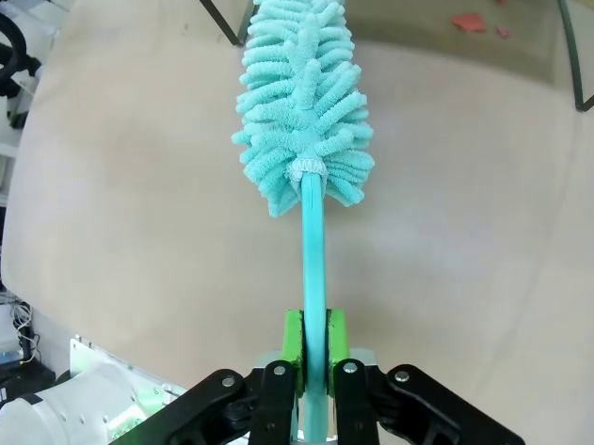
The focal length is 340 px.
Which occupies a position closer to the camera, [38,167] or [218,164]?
[218,164]

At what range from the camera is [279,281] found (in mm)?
323

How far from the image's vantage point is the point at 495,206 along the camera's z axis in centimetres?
26.7

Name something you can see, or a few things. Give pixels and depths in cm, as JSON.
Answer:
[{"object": "teal fluffy duster", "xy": [302, 101], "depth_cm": 15.5}]

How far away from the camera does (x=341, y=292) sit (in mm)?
305

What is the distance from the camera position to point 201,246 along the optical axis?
1.154ft

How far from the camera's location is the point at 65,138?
1.463 feet

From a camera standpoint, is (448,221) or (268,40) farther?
(448,221)

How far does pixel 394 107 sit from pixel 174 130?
0.806ft

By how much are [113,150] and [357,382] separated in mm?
431

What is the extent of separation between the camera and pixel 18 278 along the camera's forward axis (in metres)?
0.465

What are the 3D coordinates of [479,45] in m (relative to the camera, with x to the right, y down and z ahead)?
(0.182, -0.177, 0.277)

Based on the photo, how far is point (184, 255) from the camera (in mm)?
358

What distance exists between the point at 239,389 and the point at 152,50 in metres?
0.458

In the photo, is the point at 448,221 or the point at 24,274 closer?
the point at 448,221

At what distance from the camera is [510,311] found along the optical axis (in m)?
0.256

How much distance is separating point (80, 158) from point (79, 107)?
0.090 m

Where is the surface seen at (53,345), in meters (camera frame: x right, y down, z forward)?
(-1.244, 0.623, 1.363)
